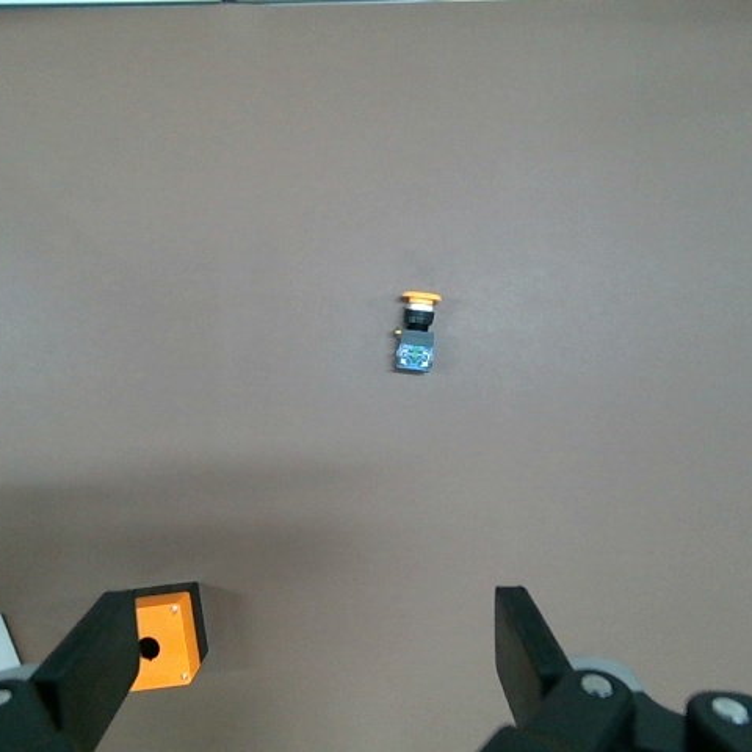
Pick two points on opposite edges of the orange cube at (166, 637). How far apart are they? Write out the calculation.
Physical size ~ 8.6 cm
Opposite edges: (166, 592), (166, 688)
Apparent size = 688 - 592 = 96 px
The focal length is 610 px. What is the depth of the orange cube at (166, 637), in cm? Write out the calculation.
Distance from the camera = focal length * physical size / apparent size = 610 * 8.6 / 96 = 54.6 cm
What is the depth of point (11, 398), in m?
0.63
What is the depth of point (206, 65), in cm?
62.2
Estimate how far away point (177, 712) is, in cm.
63.1
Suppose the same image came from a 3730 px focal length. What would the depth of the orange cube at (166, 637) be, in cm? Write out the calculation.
Distance from the camera = focal length * physical size / apparent size = 3730 * 8.6 / 96 = 334.1 cm
